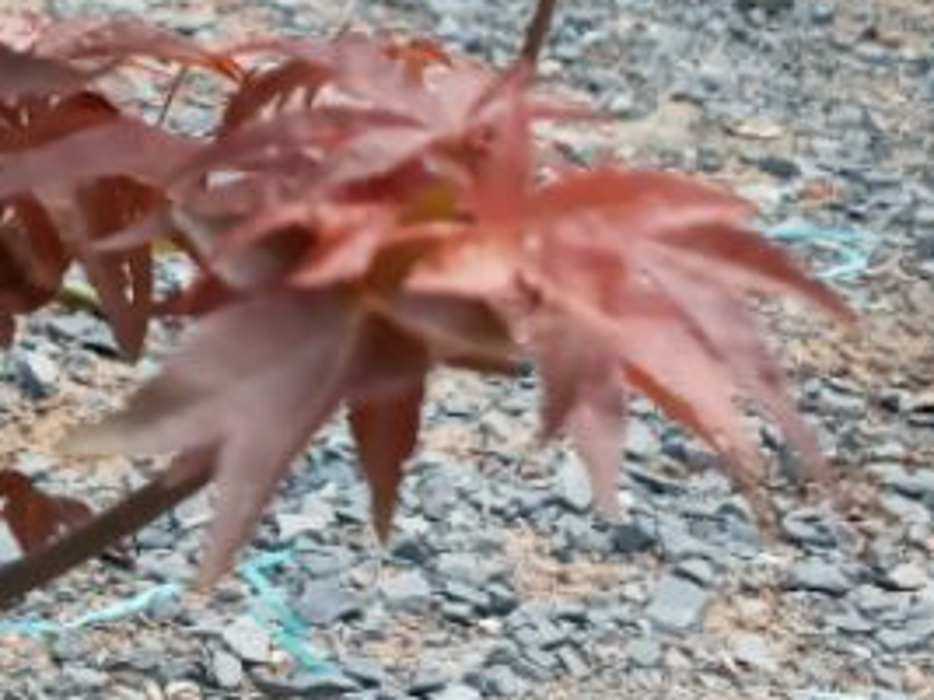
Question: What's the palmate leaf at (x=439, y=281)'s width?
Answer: 3.3 in

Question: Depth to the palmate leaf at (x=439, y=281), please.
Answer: 21.4 in

